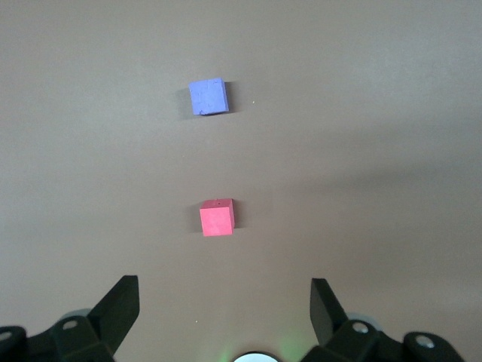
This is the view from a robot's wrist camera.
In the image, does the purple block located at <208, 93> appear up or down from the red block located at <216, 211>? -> up
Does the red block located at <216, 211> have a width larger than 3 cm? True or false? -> true
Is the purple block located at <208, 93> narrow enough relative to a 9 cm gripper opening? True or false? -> true
